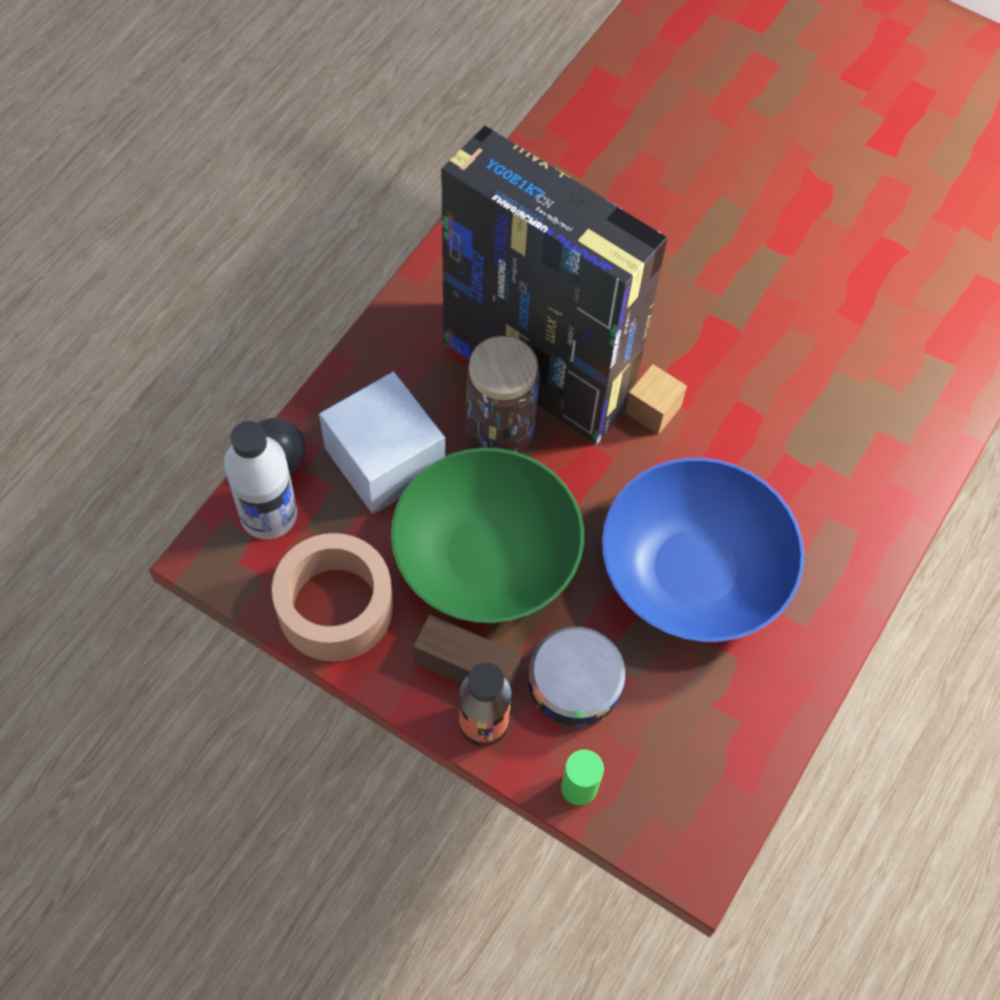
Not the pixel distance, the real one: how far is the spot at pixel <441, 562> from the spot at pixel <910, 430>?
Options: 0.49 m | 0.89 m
0.49 m
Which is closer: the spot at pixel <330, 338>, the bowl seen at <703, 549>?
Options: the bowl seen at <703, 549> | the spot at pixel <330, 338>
the bowl seen at <703, 549>
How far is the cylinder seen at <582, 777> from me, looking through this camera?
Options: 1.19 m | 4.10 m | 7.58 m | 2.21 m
1.19 m
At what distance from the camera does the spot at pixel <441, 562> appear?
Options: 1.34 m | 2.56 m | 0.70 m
1.34 m
